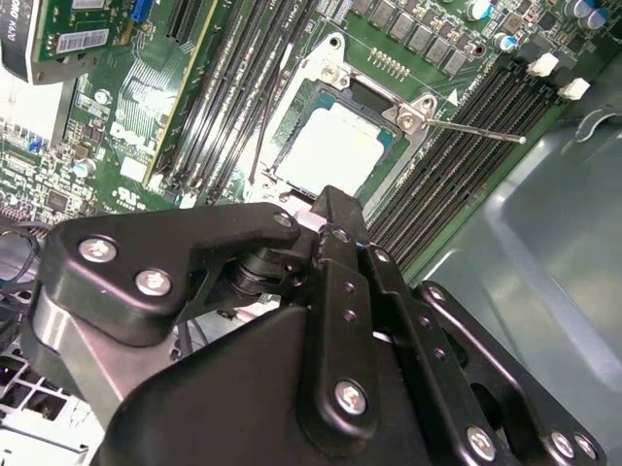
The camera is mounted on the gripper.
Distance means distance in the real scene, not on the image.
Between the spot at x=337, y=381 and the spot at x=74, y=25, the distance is 154 millimetres.
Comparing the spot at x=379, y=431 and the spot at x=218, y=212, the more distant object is the spot at x=218, y=212.
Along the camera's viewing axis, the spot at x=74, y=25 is 139 millimetres out.
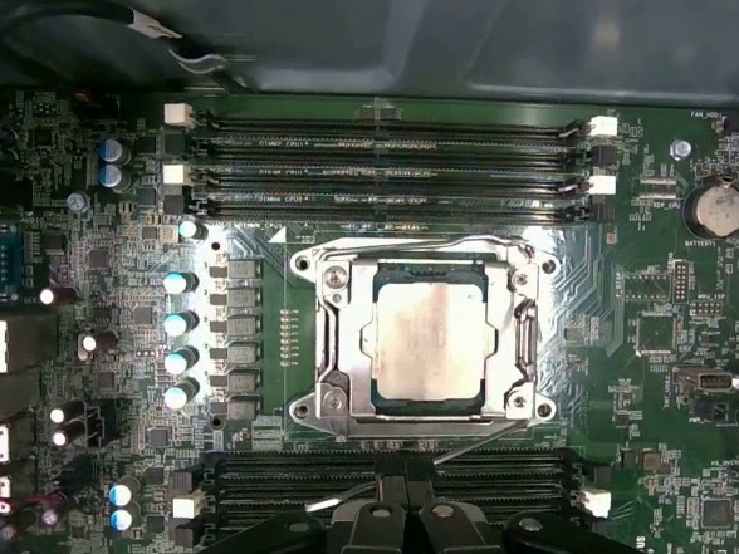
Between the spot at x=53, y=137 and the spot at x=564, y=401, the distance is 221 millimetres.
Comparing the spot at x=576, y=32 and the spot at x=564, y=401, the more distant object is the spot at x=564, y=401.
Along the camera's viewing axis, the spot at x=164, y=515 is 189 millimetres out.
